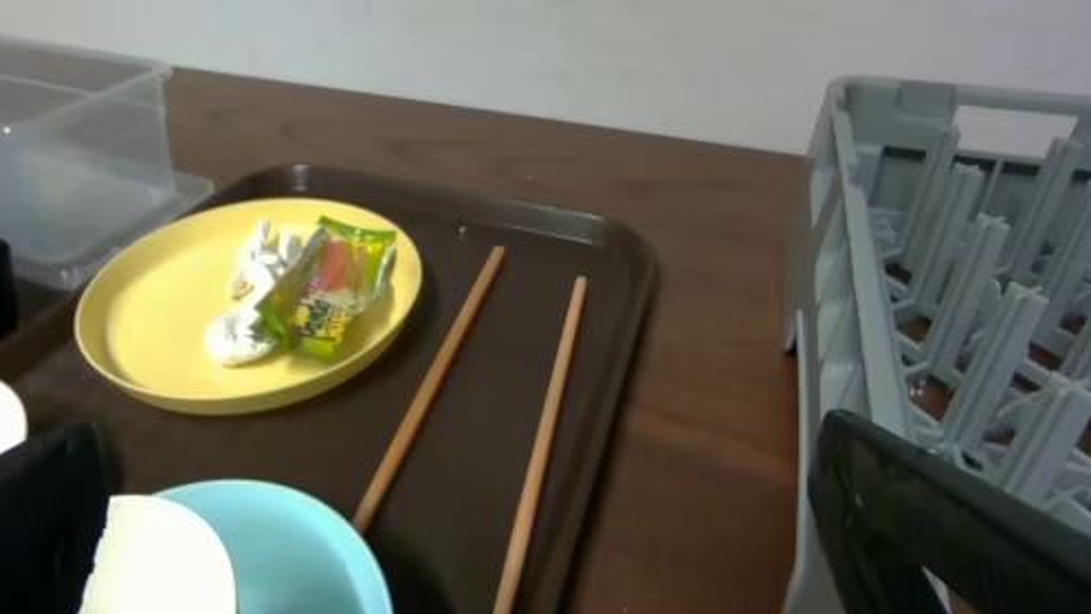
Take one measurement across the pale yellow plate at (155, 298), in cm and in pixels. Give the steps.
True size ≈ 18.1 cm
Edges: (78, 335), (421, 278)
Size in the image = √((421 − 78)² + (335 − 278)²) = 348 px
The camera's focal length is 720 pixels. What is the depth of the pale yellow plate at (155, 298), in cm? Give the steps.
Distance from the camera = focal length × true size ÷ size in the image = 720 × 18.1 ÷ 348 = 37.4 cm
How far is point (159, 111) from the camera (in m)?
0.479
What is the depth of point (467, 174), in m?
0.553
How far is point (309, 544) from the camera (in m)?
0.222
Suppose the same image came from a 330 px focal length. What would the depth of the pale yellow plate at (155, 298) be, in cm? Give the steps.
Distance from the camera = focal length × true size ÷ size in the image = 330 × 18.1 ÷ 348 = 17.2 cm
